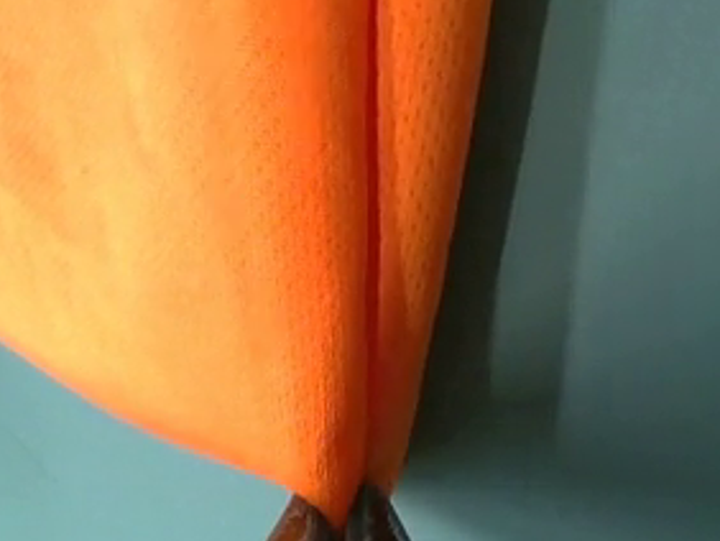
[request] Distance of the spot at pixel (x=399, y=437) from the lens? [mm] Digits only.
[reply] 138
[request] What's the depth of the spot at pixel (x=379, y=192) in this frame? [mm] Digits only.
[reply] 124
[request] The spot at pixel (x=141, y=248) is how far from the orange hem at pixel (x=141, y=133)? [mm] Digits only.
[reply] 19
[request] From the spot at pixel (x=379, y=192), how far is the spot at pixel (x=529, y=6)? [mm] Digits only.
[reply] 29
[request] Report the depth value at the orange hem at pixel (x=141, y=133). [mm] Digits only.
[reply] 148
[request] Check if the spot at pixel (x=621, y=496) is closer to camera than the spot at pixel (x=85, y=414).
[reply] Yes.
[request] Check whether the spot at pixel (x=568, y=429) lies at a greater depth than the spot at pixel (x=141, y=248).
[reply] No.
[request] Distance, the spot at pixel (x=399, y=437) to the spot at pixel (x=85, y=414)? [mm] Digits only.
[reply] 126
